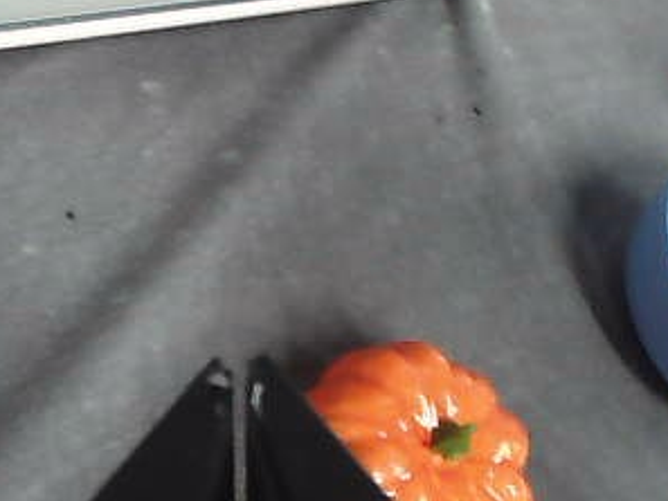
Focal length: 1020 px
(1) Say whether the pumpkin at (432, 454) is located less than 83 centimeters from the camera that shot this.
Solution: yep
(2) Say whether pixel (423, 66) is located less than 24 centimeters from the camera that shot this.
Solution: nope
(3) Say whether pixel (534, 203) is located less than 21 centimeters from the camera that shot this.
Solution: nope
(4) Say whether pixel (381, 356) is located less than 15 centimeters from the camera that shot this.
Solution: nope
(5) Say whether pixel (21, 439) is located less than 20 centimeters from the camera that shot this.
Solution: nope
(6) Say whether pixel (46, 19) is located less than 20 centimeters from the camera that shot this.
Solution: nope
